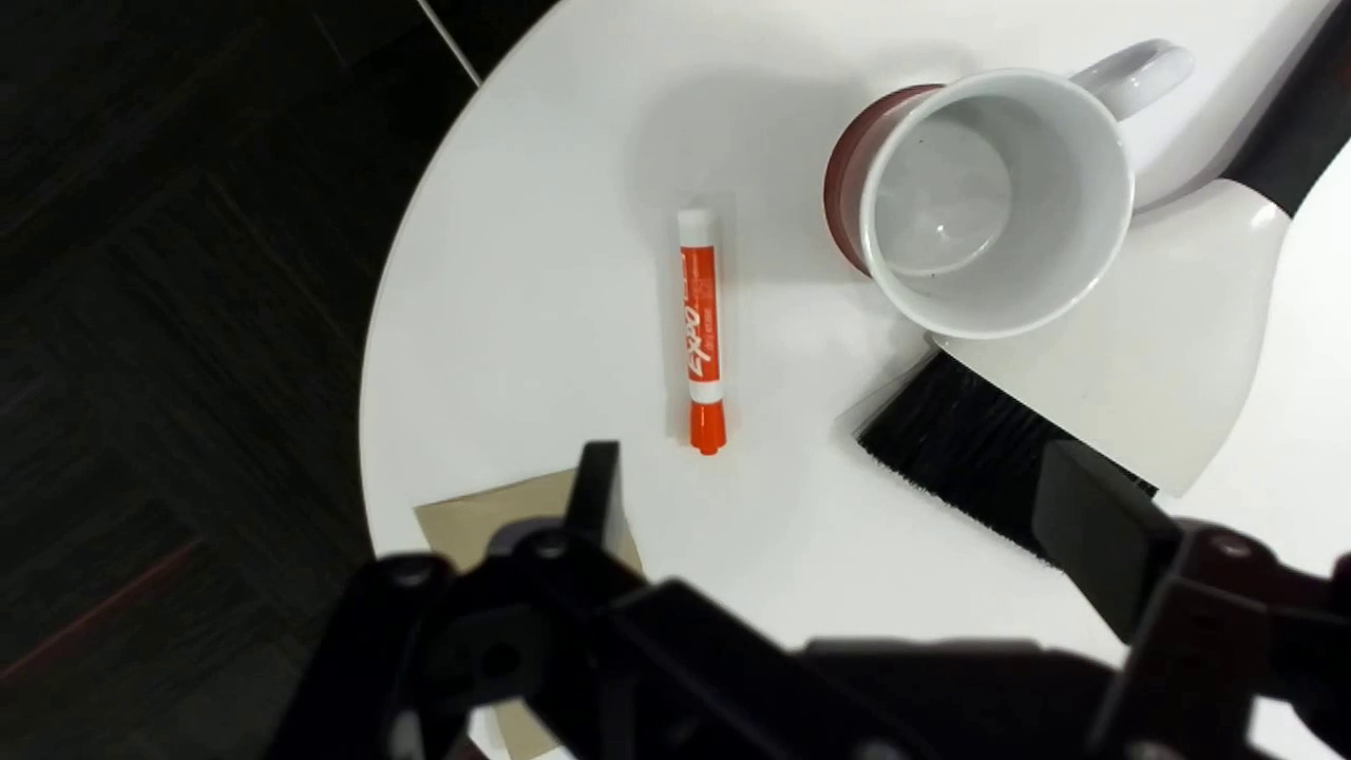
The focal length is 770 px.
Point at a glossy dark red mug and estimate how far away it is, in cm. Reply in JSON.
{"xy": [981, 200], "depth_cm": 35.8}
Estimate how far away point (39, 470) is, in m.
1.174
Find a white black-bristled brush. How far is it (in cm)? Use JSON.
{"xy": [1150, 326], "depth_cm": 36.0}
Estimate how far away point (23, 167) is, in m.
1.037
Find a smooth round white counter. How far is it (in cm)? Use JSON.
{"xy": [517, 316], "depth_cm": 37.2}
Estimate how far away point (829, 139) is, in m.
0.355
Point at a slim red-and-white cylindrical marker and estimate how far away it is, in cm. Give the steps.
Pixel: (700, 329)
Edge pixels: (695, 209), (709, 454)
Size in the image = √((709 − 695)² + (454 − 209)²) = 245 px
Physical size ≈ 12.0 cm
Depth = focal length × physical size ÷ size in the image = 770 × 12.0 ÷ 245 = 37.7 cm
